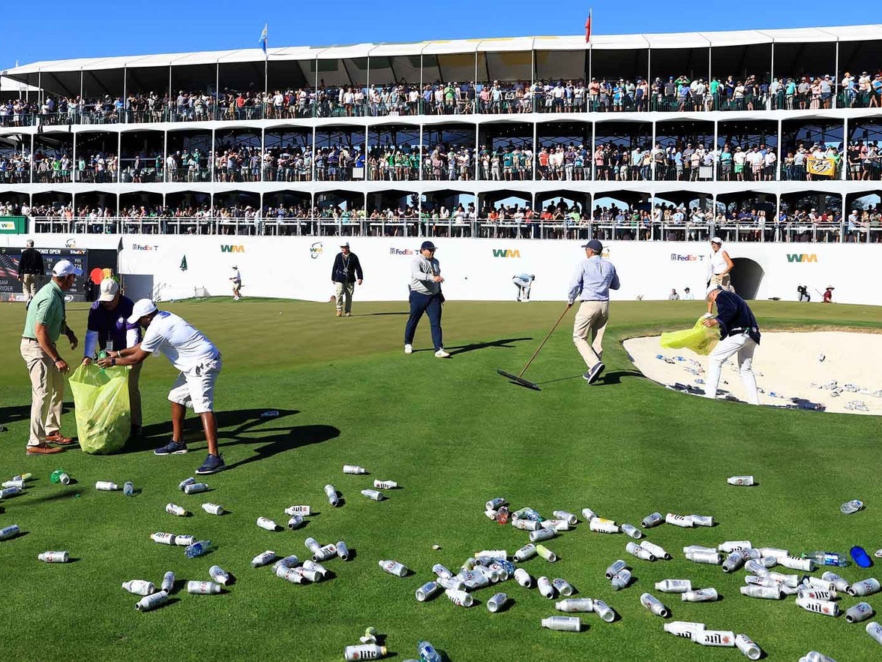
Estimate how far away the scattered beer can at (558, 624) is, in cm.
628.5
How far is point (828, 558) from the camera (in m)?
7.38
